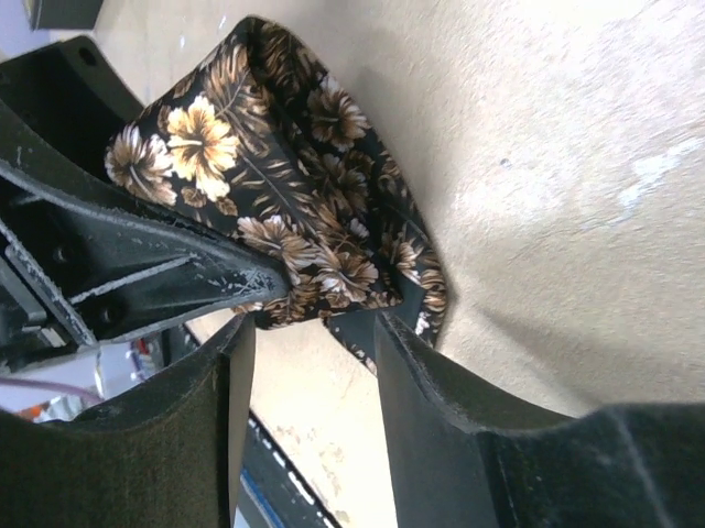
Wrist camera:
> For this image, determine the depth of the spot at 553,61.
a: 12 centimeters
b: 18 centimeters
a
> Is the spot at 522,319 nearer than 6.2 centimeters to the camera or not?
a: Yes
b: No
b
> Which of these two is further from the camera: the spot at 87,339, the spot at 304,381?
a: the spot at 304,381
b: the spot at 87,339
a
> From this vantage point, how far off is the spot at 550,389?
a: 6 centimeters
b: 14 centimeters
b
